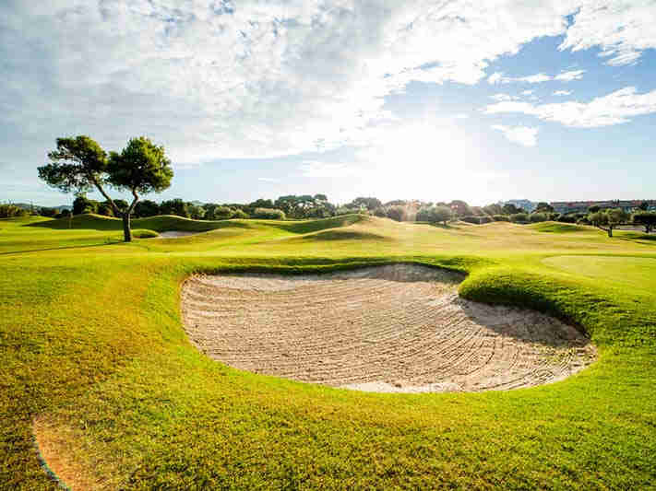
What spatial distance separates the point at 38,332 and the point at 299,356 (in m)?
7.51

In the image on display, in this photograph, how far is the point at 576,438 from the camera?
5.33m

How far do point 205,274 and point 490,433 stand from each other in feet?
50.7

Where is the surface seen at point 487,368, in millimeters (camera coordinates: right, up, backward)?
(5261, -4084, -10050)

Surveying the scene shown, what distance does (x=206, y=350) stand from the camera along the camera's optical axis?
33.5 feet

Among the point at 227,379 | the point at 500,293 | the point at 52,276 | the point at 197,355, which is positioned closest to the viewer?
the point at 227,379

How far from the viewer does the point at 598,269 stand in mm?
18305

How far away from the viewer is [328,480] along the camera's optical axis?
4385mm

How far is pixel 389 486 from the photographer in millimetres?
4322

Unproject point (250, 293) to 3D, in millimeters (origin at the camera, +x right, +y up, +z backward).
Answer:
(-4189, -2587, -15713)

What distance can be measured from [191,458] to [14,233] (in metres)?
43.5

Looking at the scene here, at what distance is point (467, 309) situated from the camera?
14.2 meters

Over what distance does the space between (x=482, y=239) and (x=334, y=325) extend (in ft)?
129

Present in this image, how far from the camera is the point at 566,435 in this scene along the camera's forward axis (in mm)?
5404

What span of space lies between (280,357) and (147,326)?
455cm

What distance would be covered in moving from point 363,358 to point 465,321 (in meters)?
5.51

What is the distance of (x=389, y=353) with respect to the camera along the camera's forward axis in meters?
11.0

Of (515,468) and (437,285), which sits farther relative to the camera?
(437,285)

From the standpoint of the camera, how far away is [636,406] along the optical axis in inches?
244

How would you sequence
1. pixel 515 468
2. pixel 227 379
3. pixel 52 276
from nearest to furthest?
1. pixel 515 468
2. pixel 227 379
3. pixel 52 276

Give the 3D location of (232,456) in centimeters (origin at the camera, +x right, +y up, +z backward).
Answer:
(-154, -341, -472)

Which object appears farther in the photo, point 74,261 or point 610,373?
point 74,261

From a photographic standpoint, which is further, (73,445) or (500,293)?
(500,293)
